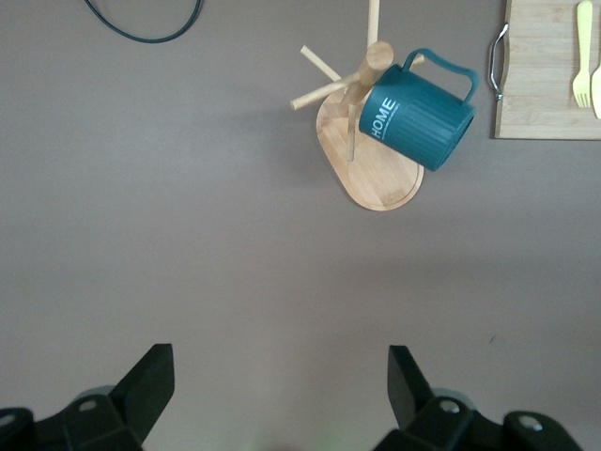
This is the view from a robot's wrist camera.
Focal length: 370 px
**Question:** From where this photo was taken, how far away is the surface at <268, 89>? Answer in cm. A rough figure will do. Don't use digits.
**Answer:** sixty centimetres

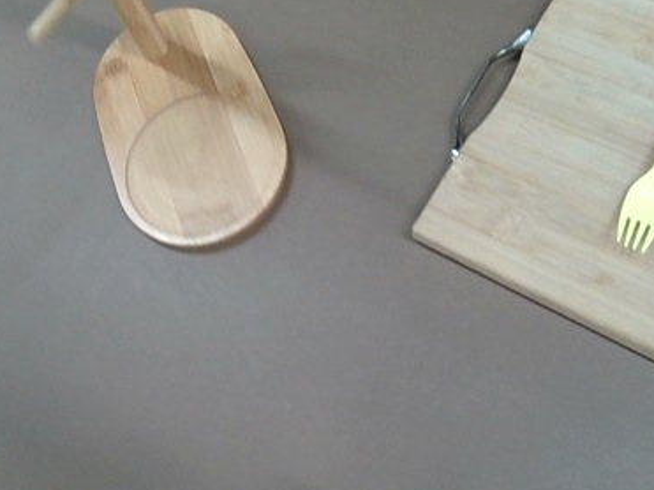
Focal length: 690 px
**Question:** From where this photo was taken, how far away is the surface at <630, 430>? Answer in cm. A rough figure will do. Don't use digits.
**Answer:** forty-three centimetres

